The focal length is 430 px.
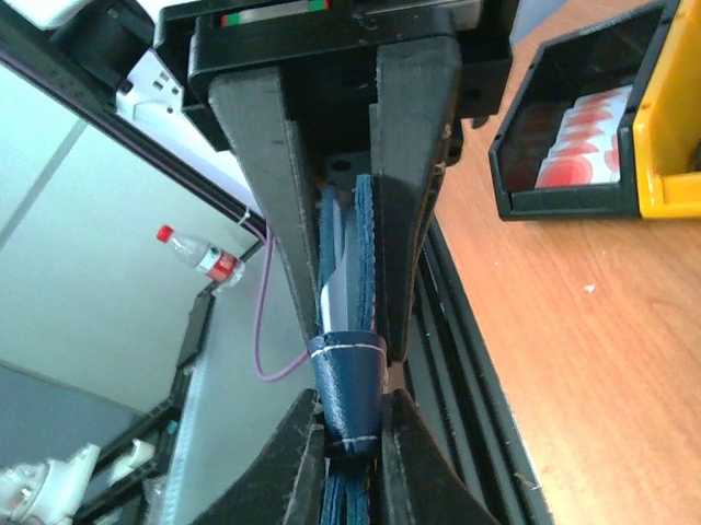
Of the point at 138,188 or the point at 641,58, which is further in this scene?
the point at 138,188

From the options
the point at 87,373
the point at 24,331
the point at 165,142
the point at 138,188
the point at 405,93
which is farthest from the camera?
the point at 87,373

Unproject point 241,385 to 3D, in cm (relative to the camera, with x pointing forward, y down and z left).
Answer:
(64.3, 18.8, 16.3)

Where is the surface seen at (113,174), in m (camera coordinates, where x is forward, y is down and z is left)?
(0.800, -0.162, 0.445)

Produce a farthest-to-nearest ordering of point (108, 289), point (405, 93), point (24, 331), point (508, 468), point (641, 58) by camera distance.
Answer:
point (24, 331)
point (108, 289)
point (641, 58)
point (508, 468)
point (405, 93)

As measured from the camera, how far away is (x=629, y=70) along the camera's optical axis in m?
0.39

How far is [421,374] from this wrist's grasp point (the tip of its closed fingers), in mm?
332

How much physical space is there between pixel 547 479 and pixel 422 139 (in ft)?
0.91

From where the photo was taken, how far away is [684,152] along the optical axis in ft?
1.03

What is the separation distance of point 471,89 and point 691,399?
0.805ft

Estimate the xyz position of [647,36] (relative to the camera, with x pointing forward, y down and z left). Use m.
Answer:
(0.358, -0.189, -0.251)

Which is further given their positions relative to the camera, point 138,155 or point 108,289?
point 108,289

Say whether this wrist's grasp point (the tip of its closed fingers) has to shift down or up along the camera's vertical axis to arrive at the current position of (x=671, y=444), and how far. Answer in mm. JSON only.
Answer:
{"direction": "down", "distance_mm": 76}

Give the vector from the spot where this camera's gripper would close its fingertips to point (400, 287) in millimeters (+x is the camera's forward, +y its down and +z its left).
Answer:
(12, -26, -11)

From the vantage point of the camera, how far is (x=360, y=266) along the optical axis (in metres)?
0.09

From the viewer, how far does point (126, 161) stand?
0.78m

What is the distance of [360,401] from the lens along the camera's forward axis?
76mm

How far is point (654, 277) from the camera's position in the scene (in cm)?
30.6

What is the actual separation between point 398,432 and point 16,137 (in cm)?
94.2

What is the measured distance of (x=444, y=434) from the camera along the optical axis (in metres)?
0.36

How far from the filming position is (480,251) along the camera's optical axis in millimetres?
443

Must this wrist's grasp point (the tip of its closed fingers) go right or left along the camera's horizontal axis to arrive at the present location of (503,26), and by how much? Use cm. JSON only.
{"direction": "right", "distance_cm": 4.2}

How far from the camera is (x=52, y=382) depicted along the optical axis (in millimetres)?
1296

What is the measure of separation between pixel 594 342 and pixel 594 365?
0.059ft

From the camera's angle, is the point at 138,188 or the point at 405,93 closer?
the point at 405,93

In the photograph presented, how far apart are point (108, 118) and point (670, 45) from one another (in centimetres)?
70.7

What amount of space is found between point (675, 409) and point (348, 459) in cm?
27.5
